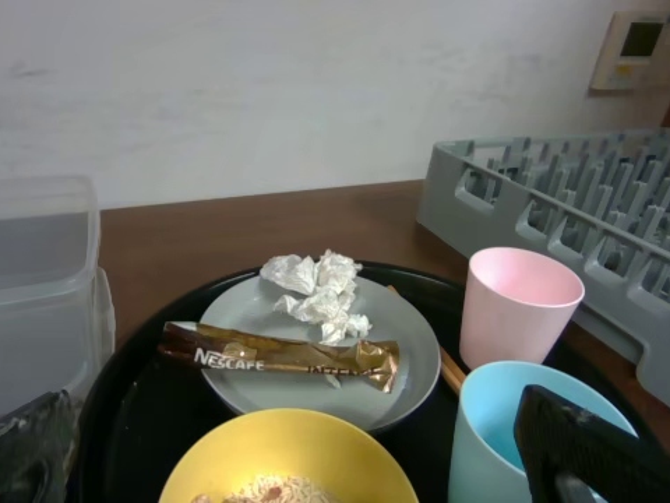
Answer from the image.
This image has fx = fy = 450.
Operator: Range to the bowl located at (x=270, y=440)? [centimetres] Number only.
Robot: 25.4
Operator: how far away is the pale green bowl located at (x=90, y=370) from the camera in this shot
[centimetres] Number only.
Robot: pale green bowl not found
